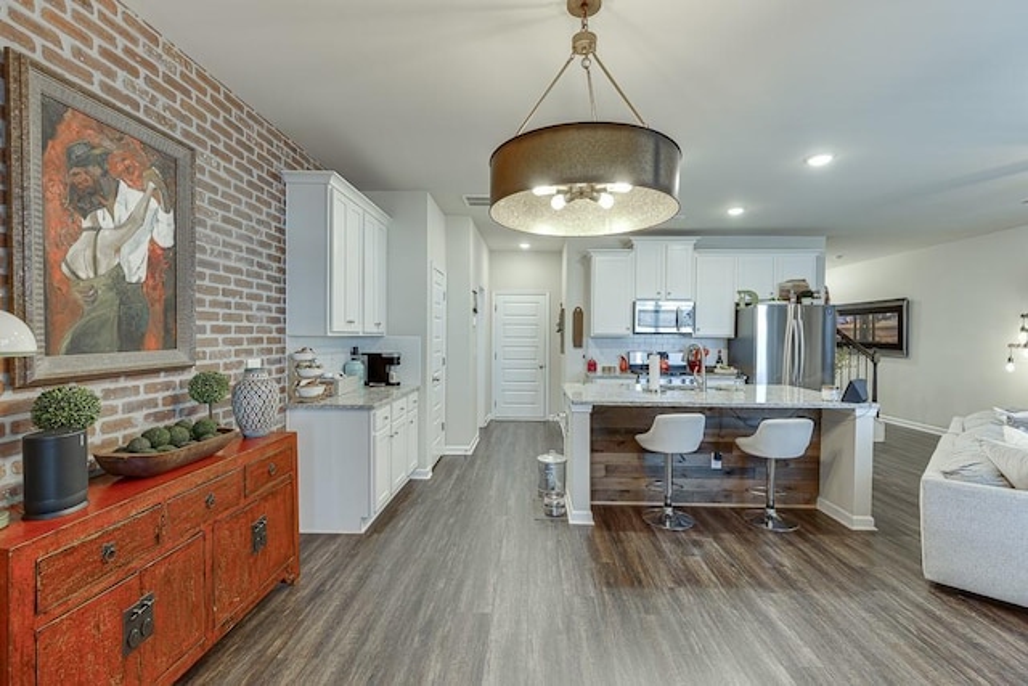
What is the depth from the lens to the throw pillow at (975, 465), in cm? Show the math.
Edge pixels: (940, 472), (1007, 482)
Physical size across the line of sight ≈ 37.3 cm
Size in pixels = √((1007 - 940)² + (482 - 472)²) = 68 px
Focal length ≈ 470 px
Distance from the camera = focal length × physical size / size in pixels = 470 × 37.3 / 68 = 257.8 cm
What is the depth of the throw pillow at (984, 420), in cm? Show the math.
Edge pixels: (962, 422), (1006, 415)
Physical size across the line of sight ≈ 35.2 cm
Size in pixels = √((1006 - 962)² + (422 - 415)²) = 45 px
Distance from the camera = focal length × physical size / size in pixels = 470 × 35.2 / 45 = 367.6 cm
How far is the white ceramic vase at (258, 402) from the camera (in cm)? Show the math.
Edge pixels: (255, 367), (255, 438)
Physical size across the line of sight ≈ 37.0 cm
Size in pixels = 438 - 367 = 71 px
Distance from the camera = focal length × physical size / size in pixels = 470 × 37.0 / 71 = 244.9 cm
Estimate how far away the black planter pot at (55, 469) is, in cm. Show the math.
Edge pixels: (55, 430), (55, 517)
Physical size across the line of sight ≈ 25.7 cm
Size in pixels = 517 - 430 = 87 px
Distance from the camera = focal length × physical size / size in pixels = 470 × 25.7 / 87 = 138.8 cm
